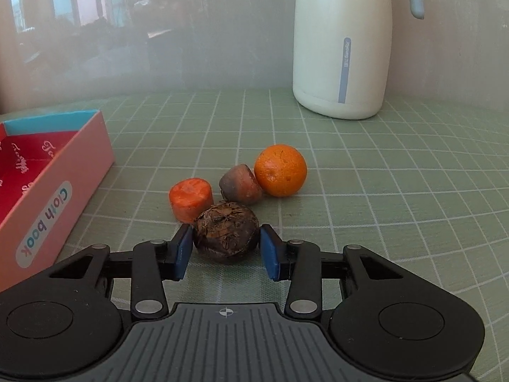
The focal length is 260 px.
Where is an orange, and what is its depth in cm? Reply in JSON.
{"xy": [280, 167], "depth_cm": 18.3}
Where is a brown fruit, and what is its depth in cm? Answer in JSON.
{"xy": [239, 186], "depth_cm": 18.1}
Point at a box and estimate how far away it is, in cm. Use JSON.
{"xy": [7, 167], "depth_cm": 25.3}
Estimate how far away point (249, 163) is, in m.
0.243
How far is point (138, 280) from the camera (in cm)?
7.2
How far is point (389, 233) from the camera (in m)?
0.162
